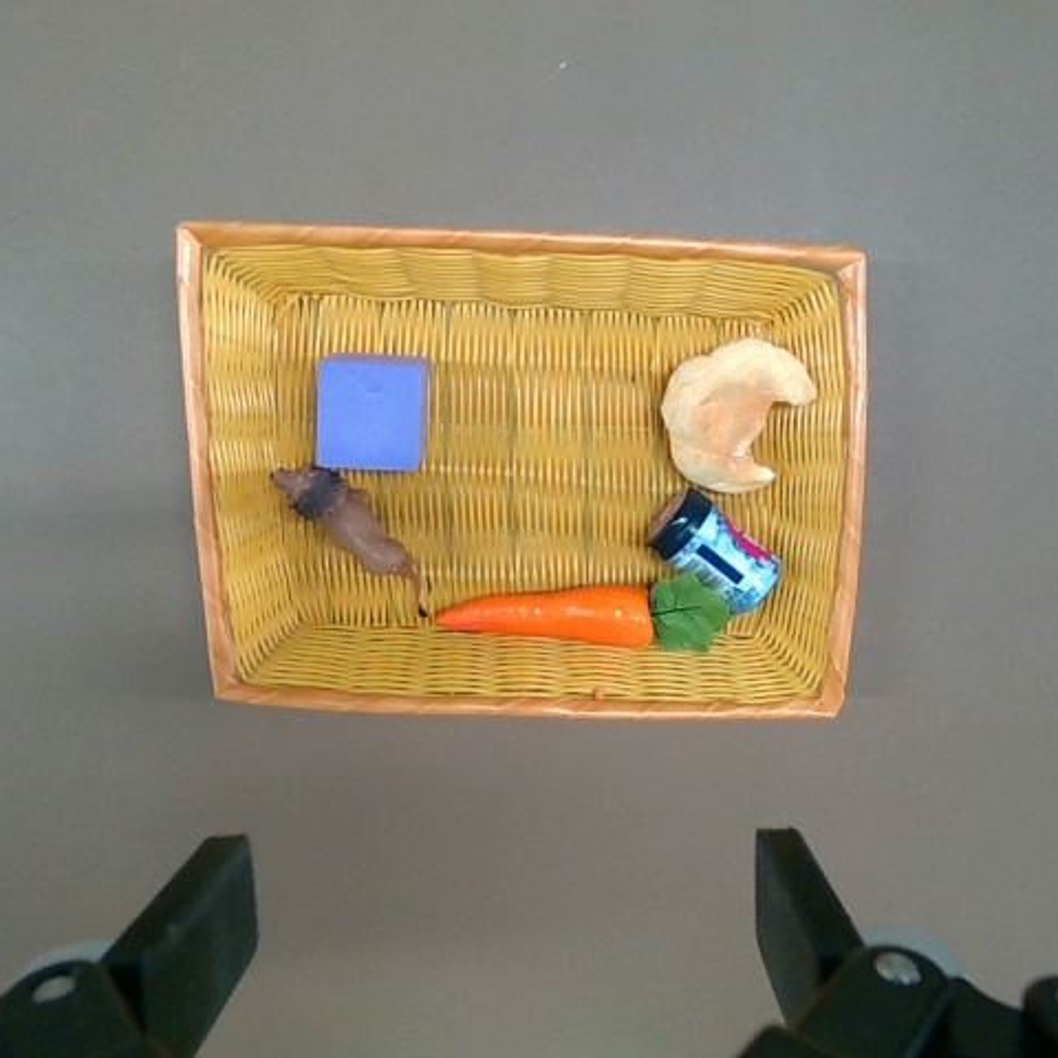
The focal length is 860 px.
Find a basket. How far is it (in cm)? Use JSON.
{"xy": [552, 336], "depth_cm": 54.1}
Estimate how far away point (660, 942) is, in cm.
61.4
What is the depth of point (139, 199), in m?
0.527
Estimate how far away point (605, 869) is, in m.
0.604
